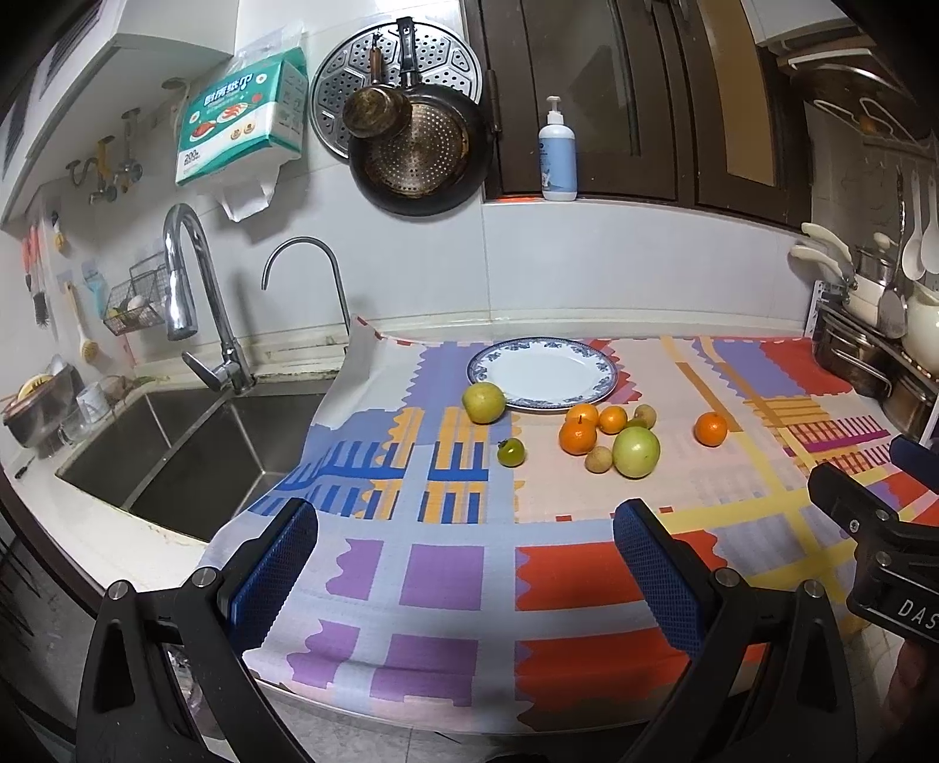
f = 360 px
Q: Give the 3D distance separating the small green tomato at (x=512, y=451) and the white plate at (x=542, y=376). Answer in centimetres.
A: 19.0
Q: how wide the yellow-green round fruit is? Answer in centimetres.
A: 4.8
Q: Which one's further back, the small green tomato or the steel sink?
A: steel sink
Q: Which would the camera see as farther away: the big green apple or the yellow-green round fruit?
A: yellow-green round fruit
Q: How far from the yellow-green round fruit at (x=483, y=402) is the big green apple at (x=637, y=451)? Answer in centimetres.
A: 17.8
